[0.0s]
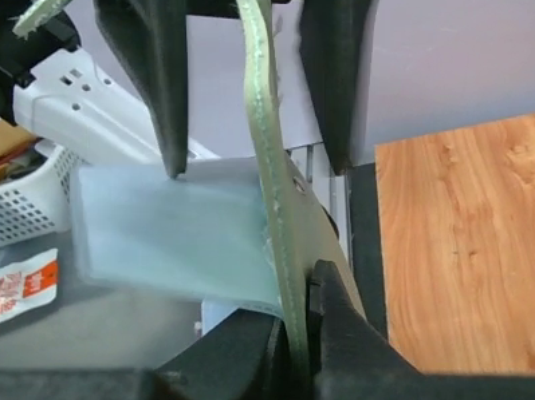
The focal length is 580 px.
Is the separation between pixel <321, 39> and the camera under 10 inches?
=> Yes
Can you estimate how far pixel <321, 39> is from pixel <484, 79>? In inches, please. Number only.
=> 22
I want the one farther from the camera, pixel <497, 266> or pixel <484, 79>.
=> pixel <484, 79>
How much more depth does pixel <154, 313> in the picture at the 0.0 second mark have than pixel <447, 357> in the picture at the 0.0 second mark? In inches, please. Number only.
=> 6
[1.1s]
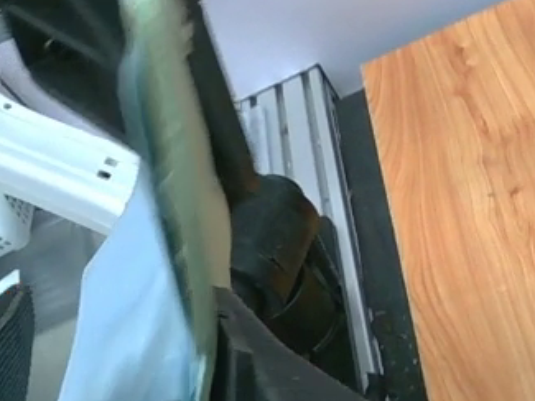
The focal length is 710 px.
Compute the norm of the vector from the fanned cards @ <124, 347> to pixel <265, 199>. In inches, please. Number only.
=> 12
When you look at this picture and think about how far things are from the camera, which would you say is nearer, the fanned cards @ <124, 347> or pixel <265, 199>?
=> fanned cards @ <124, 347>
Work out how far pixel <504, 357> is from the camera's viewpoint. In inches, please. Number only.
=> 18
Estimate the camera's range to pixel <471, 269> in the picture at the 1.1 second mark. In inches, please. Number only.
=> 20
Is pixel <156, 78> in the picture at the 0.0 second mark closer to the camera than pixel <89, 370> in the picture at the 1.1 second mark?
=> No
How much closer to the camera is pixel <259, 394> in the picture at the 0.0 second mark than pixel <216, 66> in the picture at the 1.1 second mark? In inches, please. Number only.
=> 4
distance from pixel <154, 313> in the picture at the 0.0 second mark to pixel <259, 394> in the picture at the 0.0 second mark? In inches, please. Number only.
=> 22
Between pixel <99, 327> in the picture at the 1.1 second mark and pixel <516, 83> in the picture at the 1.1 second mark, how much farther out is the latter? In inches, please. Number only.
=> 18
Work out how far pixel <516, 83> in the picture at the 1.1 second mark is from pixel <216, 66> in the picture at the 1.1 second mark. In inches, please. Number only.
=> 19
